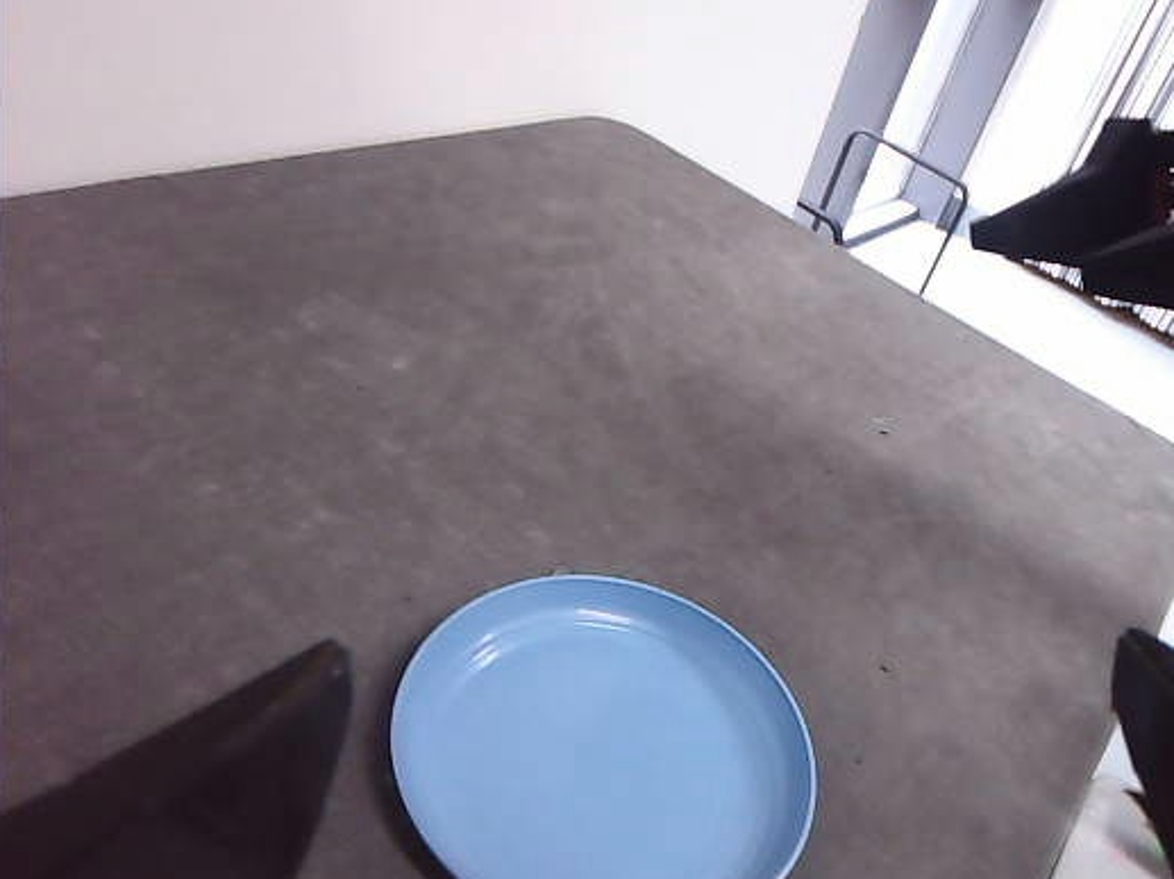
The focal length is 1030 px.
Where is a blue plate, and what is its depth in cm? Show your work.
Pixel: (602, 752)
Edges: (396, 699), (811, 824)
Size in pixels = √((811 − 396)² + (824 − 699)²) = 433 px
Real size ≈ 19.7 cm
Distance = focal length × real size ÷ size in pixels = 1030 × 19.7 ÷ 433 = 46.9 cm
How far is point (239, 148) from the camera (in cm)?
85.3
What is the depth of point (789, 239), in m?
1.098
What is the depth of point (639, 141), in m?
1.180
